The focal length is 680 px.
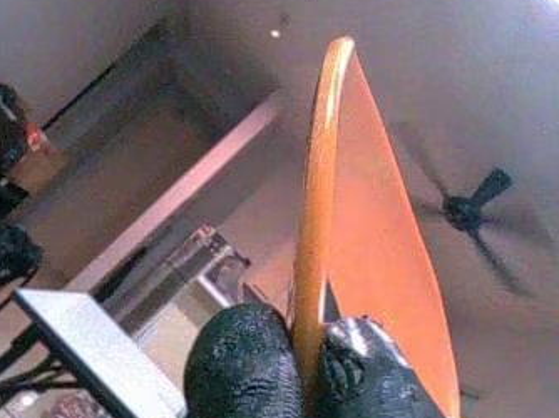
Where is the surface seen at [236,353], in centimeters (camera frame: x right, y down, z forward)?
(-0.5, 1.6, 7.6)

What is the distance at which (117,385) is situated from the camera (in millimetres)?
999

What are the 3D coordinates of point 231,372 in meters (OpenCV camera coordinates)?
(-0.005, 0.018, 0.073)

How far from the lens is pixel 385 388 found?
72 mm

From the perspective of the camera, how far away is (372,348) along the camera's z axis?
0.078 metres

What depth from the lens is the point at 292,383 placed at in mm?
72

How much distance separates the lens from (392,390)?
0.072 m

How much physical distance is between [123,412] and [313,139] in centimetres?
92.6

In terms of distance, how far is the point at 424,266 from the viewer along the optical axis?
232 millimetres

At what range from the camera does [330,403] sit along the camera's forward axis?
7.4 cm

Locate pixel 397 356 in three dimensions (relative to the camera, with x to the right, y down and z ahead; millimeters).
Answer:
(14, 17, 78)

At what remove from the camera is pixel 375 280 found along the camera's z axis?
7.73 inches

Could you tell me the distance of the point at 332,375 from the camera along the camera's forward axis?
0.077 m

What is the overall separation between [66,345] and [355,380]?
934 millimetres
